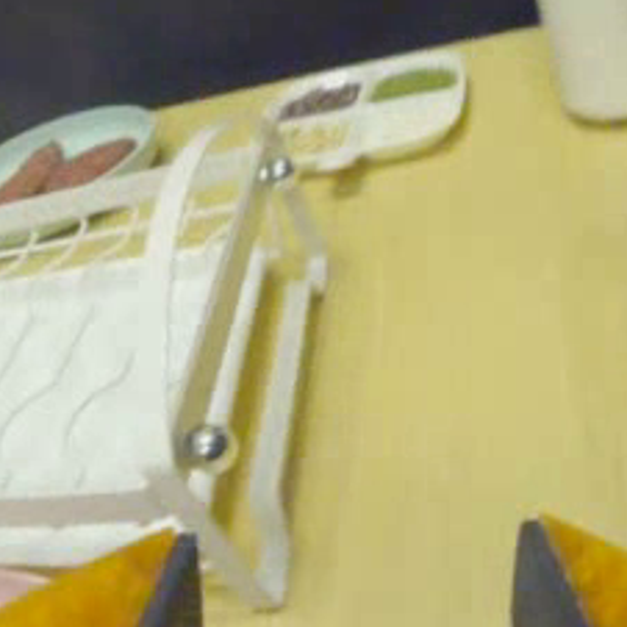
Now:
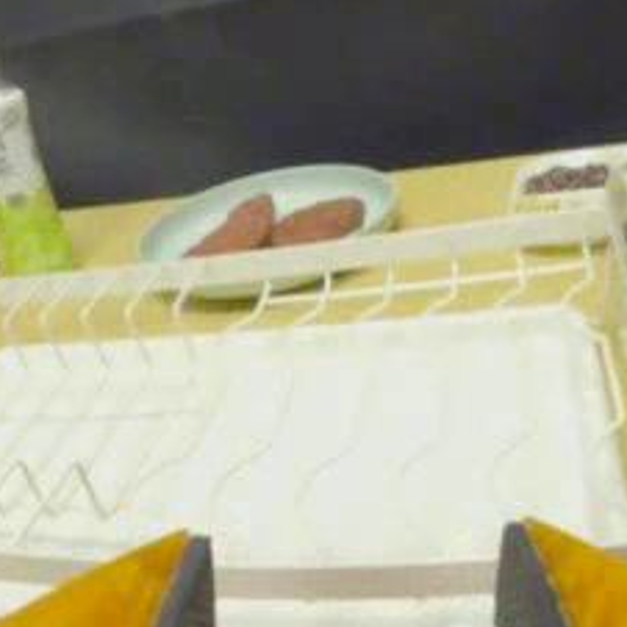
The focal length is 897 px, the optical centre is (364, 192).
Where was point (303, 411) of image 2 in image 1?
[17, 355]
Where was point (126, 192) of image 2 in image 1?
out of view
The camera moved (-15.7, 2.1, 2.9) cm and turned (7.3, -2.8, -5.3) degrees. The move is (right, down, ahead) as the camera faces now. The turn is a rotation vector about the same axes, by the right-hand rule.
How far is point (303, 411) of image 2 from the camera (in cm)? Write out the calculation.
Match in image 1: (17, 355)
Lens distortion: too large to triangulate
Depth ≈ 44.6 cm
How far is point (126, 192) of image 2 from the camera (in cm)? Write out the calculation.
Match in image 1: out of view, so can't triangulate
Depth ≈ 95.4 cm
